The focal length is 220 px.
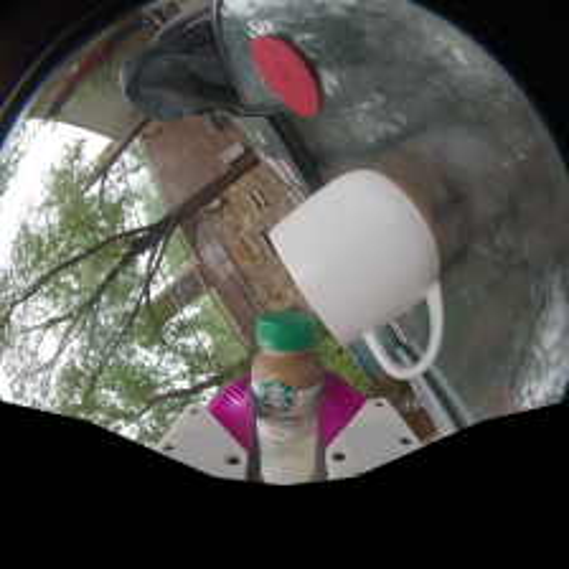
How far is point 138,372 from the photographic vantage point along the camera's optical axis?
345.6 centimetres

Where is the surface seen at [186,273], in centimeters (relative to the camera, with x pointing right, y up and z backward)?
(-185.7, 20.0, -392.7)

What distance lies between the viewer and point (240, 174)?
12.100ft

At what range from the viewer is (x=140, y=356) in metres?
3.545

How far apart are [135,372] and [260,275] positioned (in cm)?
321.9

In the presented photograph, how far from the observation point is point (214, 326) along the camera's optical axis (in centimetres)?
384.0

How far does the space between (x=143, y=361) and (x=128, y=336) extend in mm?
595

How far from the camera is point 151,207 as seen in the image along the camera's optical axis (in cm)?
390.8

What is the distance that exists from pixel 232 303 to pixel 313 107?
12.527 ft

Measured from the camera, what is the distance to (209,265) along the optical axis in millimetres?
3884

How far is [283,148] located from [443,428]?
594 millimetres

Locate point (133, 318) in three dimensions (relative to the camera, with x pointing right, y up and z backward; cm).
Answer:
(-301.9, -70.1, -363.6)

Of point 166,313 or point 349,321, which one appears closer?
point 349,321

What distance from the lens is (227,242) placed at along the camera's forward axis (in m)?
3.802

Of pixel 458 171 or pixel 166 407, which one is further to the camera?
pixel 166 407

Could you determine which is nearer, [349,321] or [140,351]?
[349,321]

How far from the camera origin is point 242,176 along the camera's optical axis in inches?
146.66

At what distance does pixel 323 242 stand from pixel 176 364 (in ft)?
14.575

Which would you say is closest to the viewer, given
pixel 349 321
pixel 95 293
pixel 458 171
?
pixel 458 171

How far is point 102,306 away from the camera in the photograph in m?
3.465

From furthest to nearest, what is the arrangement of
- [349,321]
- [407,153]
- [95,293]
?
[95,293] > [349,321] > [407,153]

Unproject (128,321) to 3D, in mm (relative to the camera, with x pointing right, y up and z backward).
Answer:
(-3114, -751, -3565)

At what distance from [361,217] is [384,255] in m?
0.029
